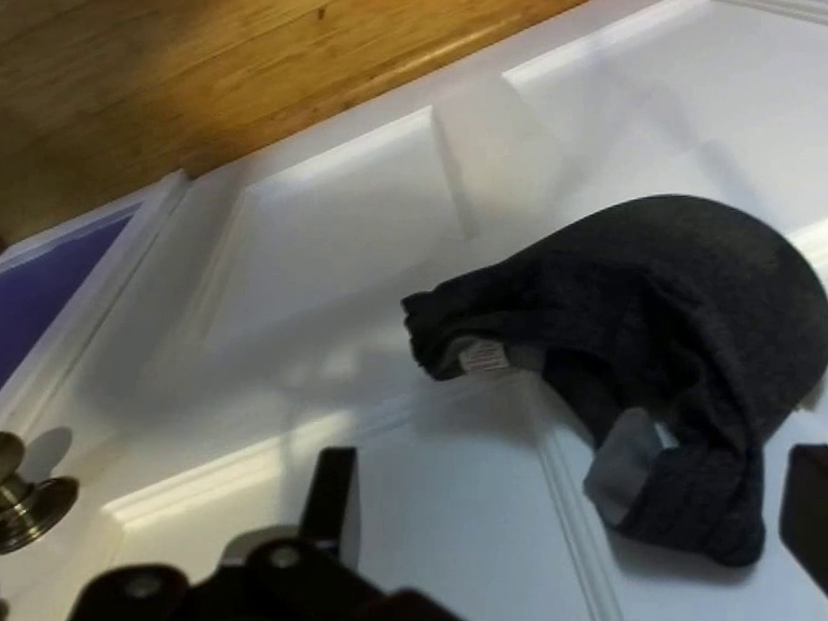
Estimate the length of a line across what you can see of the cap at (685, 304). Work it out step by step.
Physical size ≈ 13.1 cm
Edges: (583, 427), (757, 219)
Size in pixels = √((757 − 583)² + (427 − 219)²) = 271 px
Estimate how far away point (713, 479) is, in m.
0.278
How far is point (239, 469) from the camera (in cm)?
49.6
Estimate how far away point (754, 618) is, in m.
0.277
